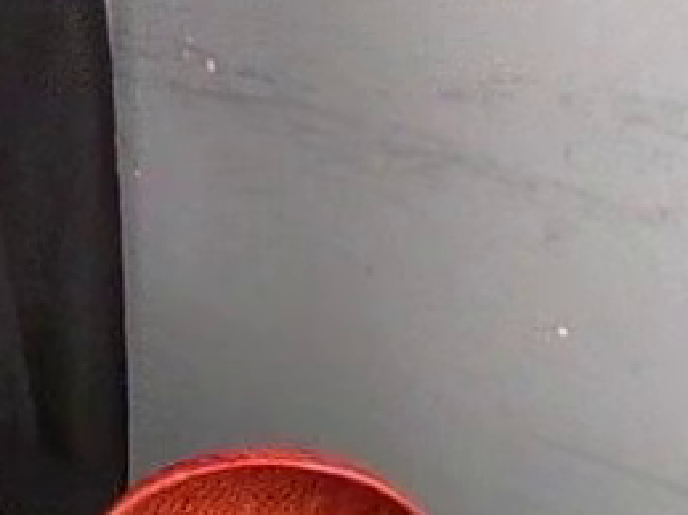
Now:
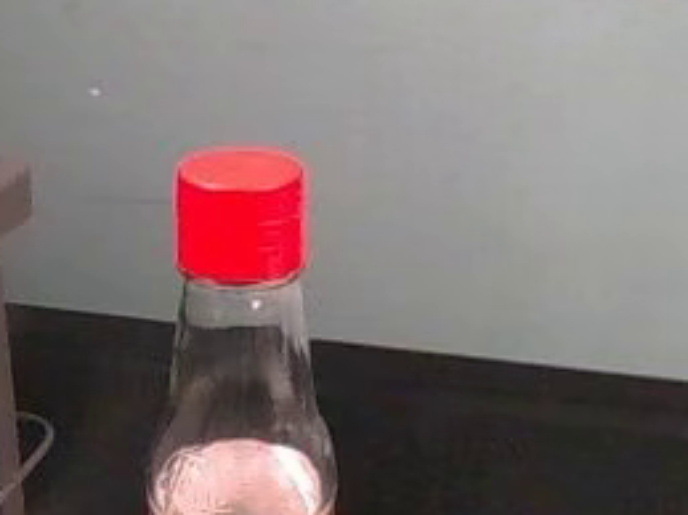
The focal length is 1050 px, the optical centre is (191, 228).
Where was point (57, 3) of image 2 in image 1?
[538, 230]
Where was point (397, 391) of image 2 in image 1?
out of view
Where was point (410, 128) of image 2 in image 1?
out of view
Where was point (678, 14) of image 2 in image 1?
out of view
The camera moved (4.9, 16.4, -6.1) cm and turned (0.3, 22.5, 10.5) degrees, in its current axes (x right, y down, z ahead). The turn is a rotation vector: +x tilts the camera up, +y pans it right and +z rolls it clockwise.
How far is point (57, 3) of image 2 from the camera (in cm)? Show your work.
Same point in image 1: (538, 230)
Lens distortion: small
With the camera's turn undone = (538, 230) rotated by (-0.3, -22.5, -10.5) degrees = (111, 212)
Parallax in y = 212 - 3 = 209 px
Pixels from centre = 212 - 228 = -16 px
Depth = (focal length · move down - pixels from centre · move ahead) / parallax = (1050 · 16.4 - (-16) · (-6.1)) / 209 = (17220 - 97.6) / 209 = 17122.4 / 209 = 81.9 cm
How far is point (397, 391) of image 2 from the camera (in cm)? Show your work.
Same point in image 1: out of view, so can't triangulate
Depth by eye ≈ 47.8 cm
